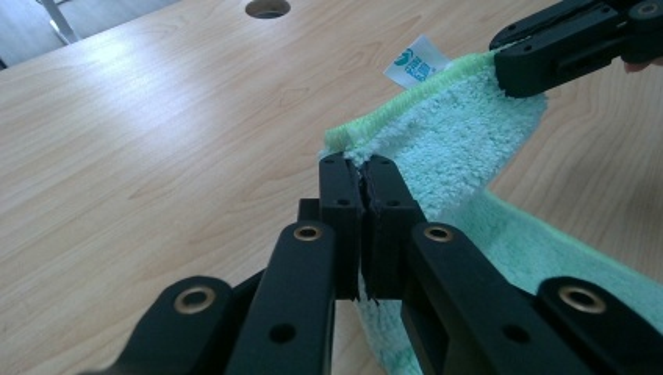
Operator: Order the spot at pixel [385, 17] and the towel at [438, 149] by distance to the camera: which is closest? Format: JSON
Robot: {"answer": "towel at [438, 149]"}
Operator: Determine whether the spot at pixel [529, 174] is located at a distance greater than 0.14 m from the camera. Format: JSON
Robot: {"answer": true}
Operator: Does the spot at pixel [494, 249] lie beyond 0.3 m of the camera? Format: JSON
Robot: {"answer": false}
